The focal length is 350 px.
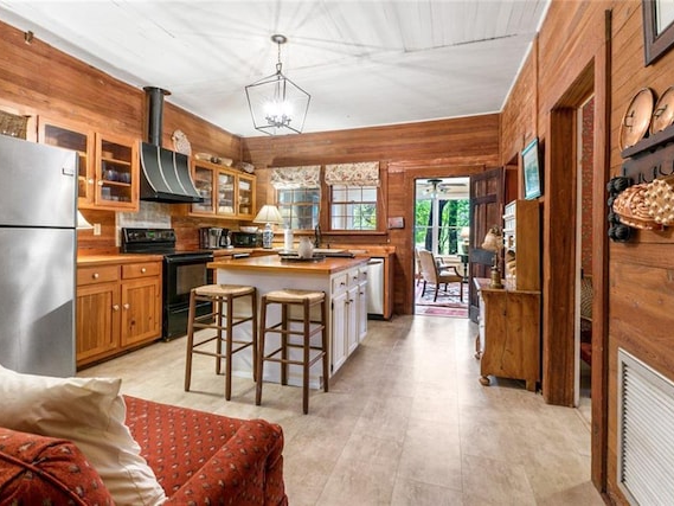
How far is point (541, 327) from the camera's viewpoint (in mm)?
2676

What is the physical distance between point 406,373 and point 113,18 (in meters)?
3.78

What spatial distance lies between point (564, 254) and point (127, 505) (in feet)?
8.81

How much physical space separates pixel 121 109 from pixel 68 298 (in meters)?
2.37

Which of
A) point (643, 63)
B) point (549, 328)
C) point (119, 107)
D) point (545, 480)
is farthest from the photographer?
point (119, 107)

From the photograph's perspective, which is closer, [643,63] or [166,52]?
[643,63]

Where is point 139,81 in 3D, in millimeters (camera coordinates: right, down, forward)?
(-2225, -1931, 3975)

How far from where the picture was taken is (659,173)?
121cm

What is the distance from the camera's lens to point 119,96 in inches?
153

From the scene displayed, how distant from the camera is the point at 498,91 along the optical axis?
4194 mm

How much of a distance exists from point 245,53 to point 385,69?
1397mm

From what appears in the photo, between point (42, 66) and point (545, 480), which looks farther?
point (42, 66)

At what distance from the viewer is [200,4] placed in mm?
2622

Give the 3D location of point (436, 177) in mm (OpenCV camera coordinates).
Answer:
(1434, -1093, 5121)

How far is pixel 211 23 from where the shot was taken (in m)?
2.86

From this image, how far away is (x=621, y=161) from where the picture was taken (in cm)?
150

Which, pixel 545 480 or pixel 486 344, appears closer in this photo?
pixel 545 480

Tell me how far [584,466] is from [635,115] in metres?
1.69

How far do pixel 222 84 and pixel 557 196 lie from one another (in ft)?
11.8

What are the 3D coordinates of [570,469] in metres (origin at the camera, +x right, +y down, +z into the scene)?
(1.18, 1.10, 1.80)

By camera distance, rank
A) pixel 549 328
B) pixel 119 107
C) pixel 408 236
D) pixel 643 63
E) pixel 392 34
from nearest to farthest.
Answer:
pixel 643 63 → pixel 549 328 → pixel 392 34 → pixel 119 107 → pixel 408 236

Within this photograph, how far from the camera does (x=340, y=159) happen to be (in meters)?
5.59

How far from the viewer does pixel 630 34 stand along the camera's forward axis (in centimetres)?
145
